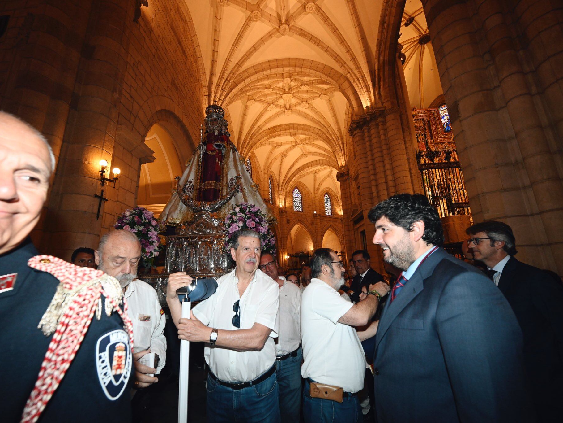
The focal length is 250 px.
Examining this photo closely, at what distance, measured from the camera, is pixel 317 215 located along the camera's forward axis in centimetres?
2619

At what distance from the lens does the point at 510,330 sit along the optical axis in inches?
44.5

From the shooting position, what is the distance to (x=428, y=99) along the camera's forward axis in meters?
16.9

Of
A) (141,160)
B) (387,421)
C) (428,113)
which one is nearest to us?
(387,421)

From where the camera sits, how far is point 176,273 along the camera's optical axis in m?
1.48

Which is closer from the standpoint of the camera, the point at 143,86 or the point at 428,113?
the point at 143,86

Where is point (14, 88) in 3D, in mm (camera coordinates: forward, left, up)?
(4030, 4545, 2098)

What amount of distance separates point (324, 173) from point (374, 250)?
18.6 m

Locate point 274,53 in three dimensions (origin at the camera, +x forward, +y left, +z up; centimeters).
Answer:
(1290, 42, 831)

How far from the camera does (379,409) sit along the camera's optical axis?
4.78 feet

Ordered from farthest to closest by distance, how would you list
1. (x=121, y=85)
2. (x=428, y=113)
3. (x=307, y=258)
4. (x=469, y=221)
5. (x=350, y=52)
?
(x=307, y=258) > (x=428, y=113) > (x=350, y=52) > (x=469, y=221) > (x=121, y=85)

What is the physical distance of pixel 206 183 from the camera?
13.4 feet

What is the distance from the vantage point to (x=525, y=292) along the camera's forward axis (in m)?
2.03

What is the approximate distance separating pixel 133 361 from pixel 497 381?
1440 mm

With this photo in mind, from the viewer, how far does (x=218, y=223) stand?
366cm

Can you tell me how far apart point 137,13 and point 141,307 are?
23.8ft

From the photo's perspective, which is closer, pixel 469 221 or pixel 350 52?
pixel 469 221

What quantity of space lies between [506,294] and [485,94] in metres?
2.92

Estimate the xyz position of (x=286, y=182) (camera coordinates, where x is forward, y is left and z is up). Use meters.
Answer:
(24.77, -0.47, 2.88)

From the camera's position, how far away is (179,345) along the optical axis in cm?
338

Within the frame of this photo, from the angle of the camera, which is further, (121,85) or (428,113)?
(428,113)

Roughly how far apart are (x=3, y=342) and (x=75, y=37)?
660 cm

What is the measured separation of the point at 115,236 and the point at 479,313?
93.2 inches
